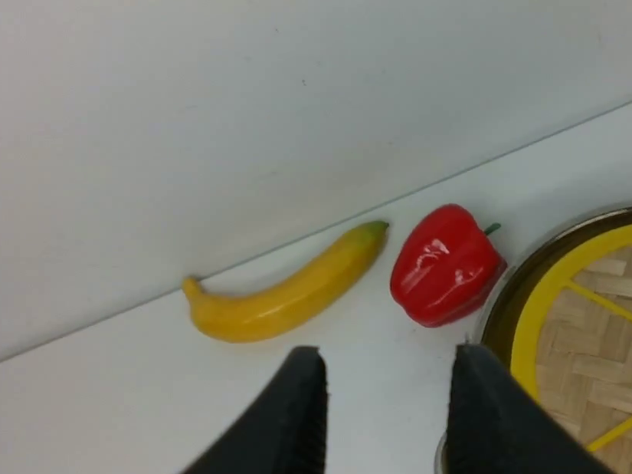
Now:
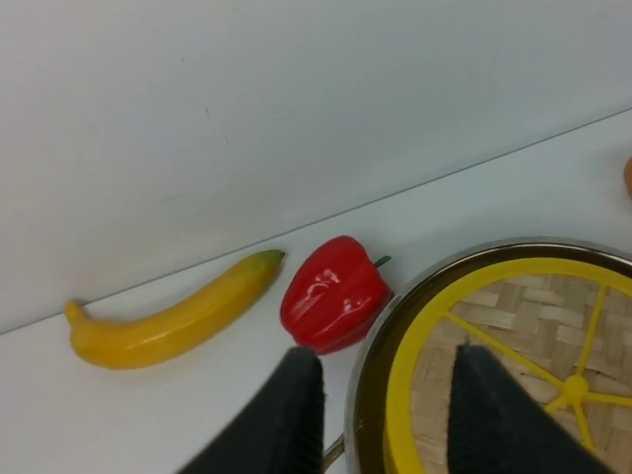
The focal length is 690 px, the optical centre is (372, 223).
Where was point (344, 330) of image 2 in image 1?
[457, 302]
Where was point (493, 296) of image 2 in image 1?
[620, 263]
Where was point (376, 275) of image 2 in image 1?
[487, 244]
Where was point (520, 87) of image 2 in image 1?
out of view
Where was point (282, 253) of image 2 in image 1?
[386, 224]
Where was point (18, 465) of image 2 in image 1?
[148, 437]
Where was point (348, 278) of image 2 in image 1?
[457, 248]
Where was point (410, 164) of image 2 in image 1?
[518, 125]
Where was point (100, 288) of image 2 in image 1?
[213, 263]
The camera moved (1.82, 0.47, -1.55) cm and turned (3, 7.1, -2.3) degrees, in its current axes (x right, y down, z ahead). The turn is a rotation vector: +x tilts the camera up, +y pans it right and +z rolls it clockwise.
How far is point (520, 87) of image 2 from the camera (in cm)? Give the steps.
In image 1: out of view, so can't triangulate
Depth ≈ 61.0 cm
